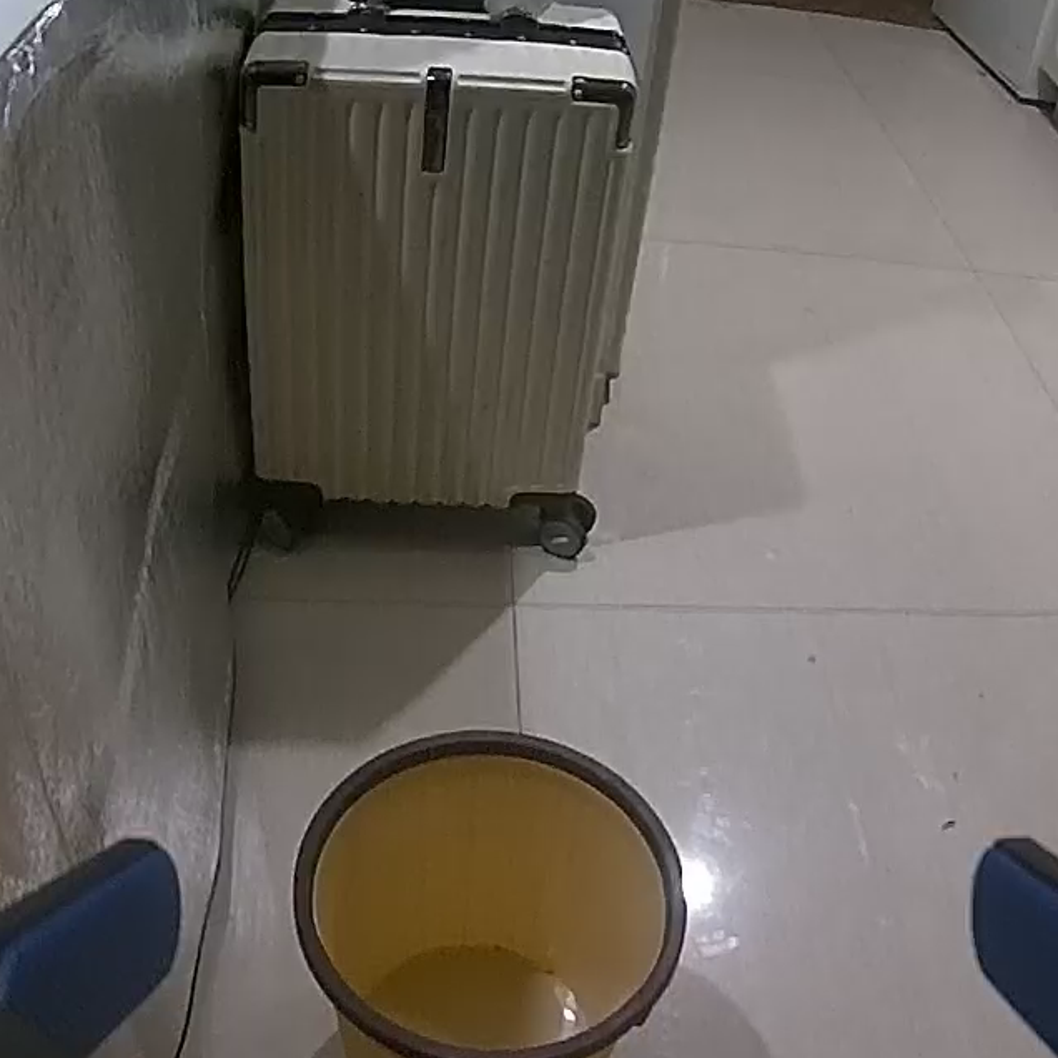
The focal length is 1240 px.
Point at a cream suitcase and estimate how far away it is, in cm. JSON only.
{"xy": [433, 142], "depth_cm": 101.4}
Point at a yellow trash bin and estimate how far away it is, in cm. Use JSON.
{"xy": [488, 885], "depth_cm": 90.5}
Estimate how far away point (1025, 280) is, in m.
1.963
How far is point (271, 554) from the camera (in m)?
1.300
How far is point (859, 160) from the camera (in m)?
2.223
